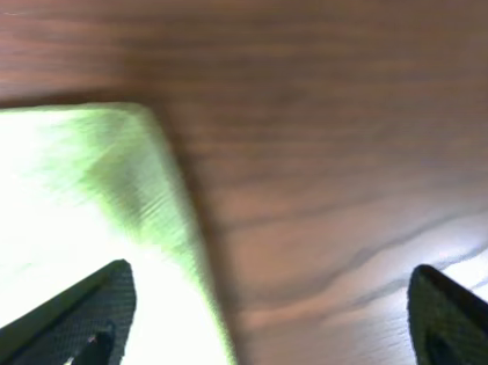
1. Does the cloth at (26, 179) lie left or right of the jaws?
left
2. how far forward must the claw go to be level with the cloth at (26, 179)
I need it in centimetres. Digits only.
3
3. From the end effector's own viewpoint, up or down to point at the cloth at (26, 179)?
up
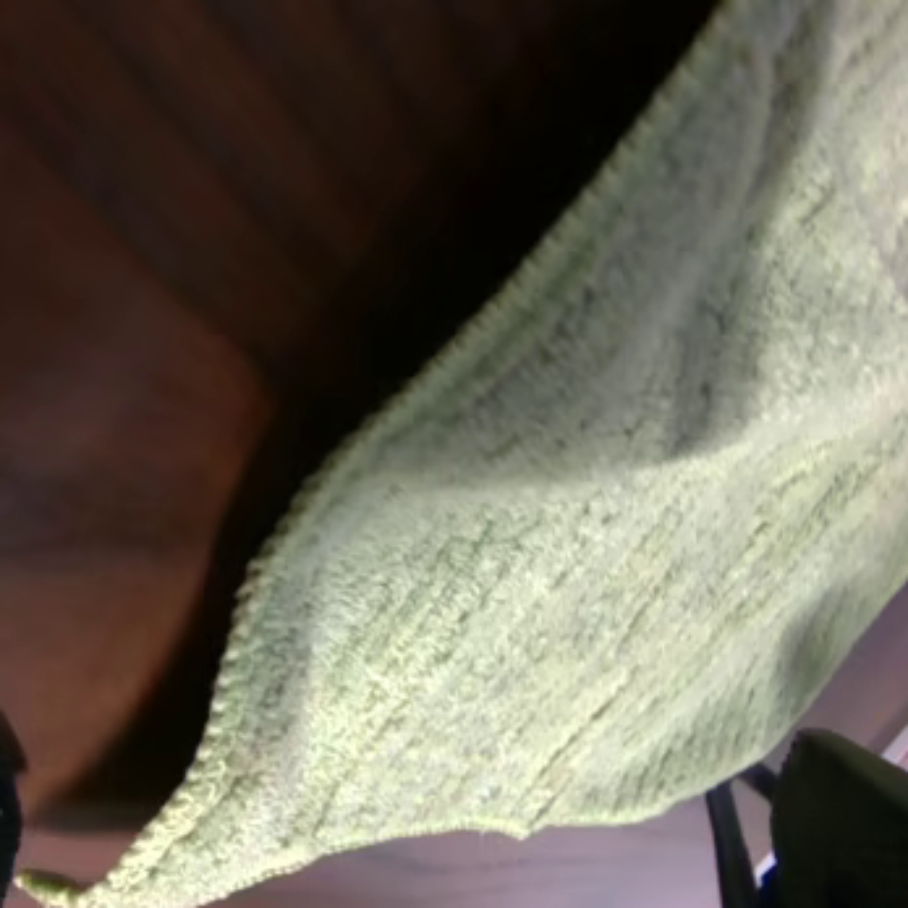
4. Does the green cloth at (870, 257) lie left or right of the jaws?
right
5. how far forward must the claw go to be level with the green cloth at (870, 257)
I need it in centimetres. Digits only.
7
6. From the end effector's own viewpoint, up or down to point at the green cloth at (870, 257)?
up
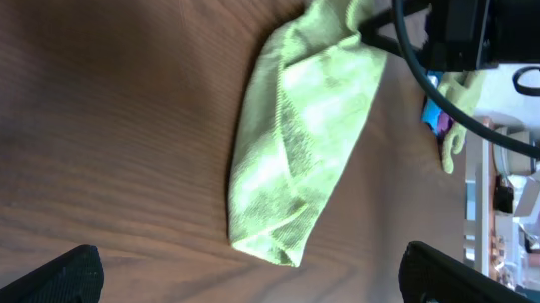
7. Does the green cloth at (319, 71) lie left or right of the jaws?
right
8. how far forward must the claw go to be level with the green cloth at (319, 71)
I need it in centimetres. Digits only.
23
